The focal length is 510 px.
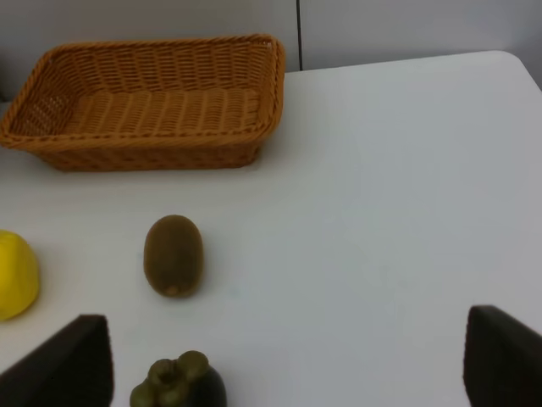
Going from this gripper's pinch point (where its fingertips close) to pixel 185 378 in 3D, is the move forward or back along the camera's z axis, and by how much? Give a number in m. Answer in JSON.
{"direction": "forward", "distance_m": 0.212}

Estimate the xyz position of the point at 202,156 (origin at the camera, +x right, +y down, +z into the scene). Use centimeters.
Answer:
(-6.8, -5.1, 51.9)

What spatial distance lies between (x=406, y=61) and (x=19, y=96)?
1.533ft

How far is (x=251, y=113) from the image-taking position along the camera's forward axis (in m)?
0.602

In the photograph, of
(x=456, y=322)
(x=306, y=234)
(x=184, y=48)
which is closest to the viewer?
(x=456, y=322)

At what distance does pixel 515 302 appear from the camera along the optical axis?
413 millimetres

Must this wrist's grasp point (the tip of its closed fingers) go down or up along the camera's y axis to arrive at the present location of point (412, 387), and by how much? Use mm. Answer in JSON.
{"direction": "down", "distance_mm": 99}

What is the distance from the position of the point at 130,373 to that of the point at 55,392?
31.9 centimetres

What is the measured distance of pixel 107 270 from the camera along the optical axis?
0.465 metres

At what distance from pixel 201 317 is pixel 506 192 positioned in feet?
1.025

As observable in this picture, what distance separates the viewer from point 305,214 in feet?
1.618

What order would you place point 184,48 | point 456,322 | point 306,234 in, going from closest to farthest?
point 456,322 → point 306,234 → point 184,48

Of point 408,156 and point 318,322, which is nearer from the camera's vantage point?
point 318,322

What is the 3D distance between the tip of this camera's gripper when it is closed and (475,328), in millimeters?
42

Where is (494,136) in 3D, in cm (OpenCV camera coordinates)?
(24.2, -7.6, 55.2)

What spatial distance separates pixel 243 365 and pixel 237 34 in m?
0.424

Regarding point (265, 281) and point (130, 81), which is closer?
point (265, 281)

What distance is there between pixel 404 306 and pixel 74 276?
290 millimetres

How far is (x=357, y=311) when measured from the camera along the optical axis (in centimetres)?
41.5

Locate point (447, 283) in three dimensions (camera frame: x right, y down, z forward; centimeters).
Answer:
(14.8, 6.4, 42.8)

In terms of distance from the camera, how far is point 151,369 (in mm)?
337

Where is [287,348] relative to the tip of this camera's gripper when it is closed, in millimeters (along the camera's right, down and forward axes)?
(10, 79, 277)

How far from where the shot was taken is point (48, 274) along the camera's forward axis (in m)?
0.467

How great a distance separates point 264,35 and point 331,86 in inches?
4.22

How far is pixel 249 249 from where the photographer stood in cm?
46.7

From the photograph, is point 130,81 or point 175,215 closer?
point 175,215

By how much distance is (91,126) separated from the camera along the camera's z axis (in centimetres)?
60.7
